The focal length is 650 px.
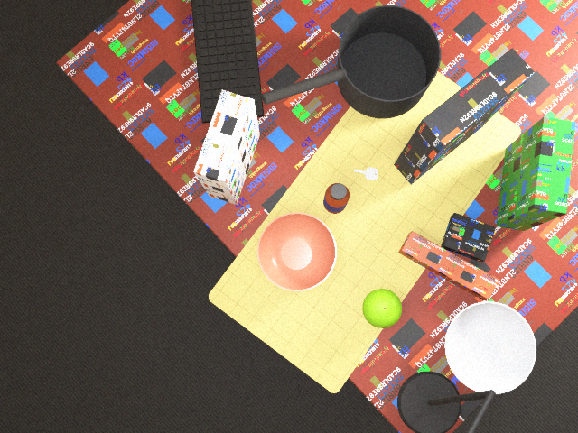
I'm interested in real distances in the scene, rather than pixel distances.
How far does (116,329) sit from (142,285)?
15.9 centimetres

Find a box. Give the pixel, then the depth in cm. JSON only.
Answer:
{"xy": [449, 266], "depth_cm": 128.5}

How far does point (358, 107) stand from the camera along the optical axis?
1.357 m

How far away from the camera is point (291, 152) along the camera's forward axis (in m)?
1.366

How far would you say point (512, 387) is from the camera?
1.232 m

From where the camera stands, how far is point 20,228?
2133mm

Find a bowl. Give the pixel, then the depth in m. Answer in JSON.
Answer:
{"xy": [296, 252], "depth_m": 1.327}

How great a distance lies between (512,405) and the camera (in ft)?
6.673

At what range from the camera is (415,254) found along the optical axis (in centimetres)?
128.9

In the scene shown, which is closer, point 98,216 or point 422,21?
point 422,21

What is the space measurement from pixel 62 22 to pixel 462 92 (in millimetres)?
1655

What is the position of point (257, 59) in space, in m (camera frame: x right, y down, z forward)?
(-0.066, -0.332, 1.387)

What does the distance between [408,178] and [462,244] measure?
17.2 centimetres

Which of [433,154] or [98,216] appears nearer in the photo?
[433,154]

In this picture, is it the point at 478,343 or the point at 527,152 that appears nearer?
the point at 527,152

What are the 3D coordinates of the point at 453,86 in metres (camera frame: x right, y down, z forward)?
(0.349, -0.277, 1.388)

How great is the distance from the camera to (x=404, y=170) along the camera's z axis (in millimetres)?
1328

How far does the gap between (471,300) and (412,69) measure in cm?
49.8

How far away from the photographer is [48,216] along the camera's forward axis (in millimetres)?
2139
